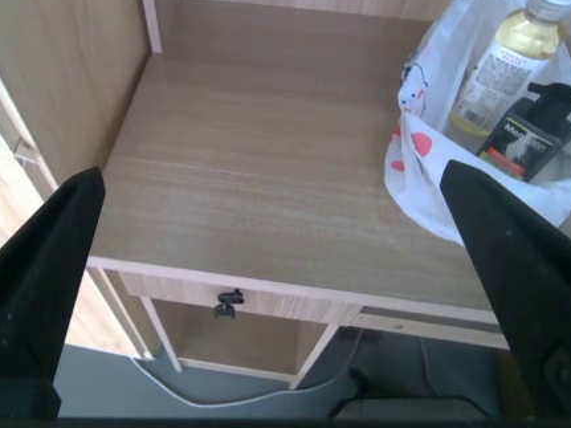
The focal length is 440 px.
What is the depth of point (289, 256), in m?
0.459
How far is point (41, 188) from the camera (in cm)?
44.7
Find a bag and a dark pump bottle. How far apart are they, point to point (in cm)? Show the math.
Bag: at (567, 187), depth ≈ 41.9 cm
Dark pump bottle: at (531, 131), depth ≈ 43.9 cm
Gap in the image plane ≈ 6.0 cm
Depth gap = 43.9 - 41.9 = 2.0 cm
Total distance = √(gap in the image plane² + depth gap²) = √(6.0² + 2.0²) = 6.3 cm
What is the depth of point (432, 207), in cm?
45.0
